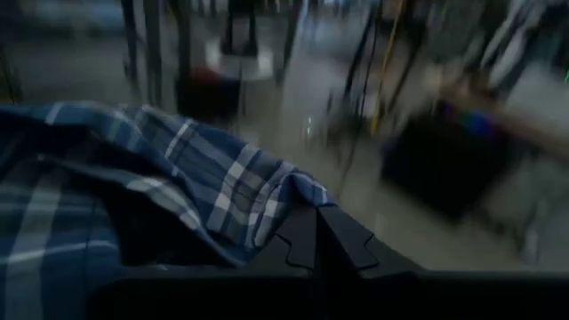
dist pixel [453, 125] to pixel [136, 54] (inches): 93.8
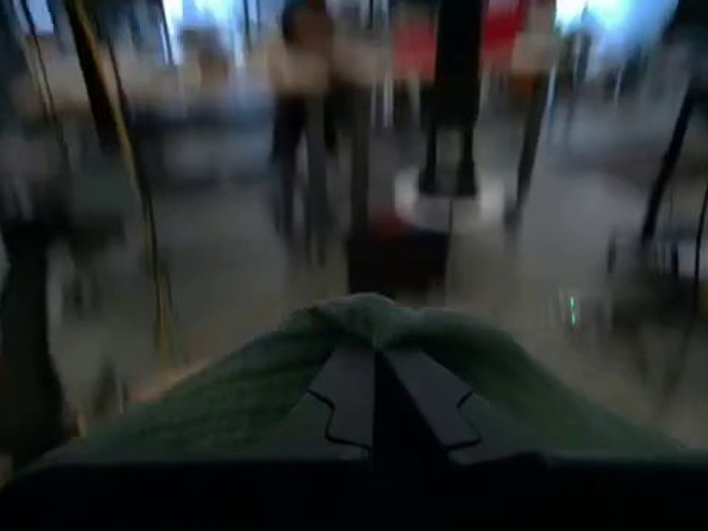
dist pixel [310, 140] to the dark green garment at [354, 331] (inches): 88.3
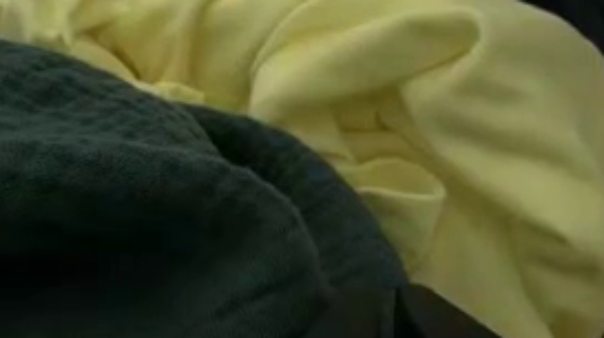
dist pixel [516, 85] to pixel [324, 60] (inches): 1.8
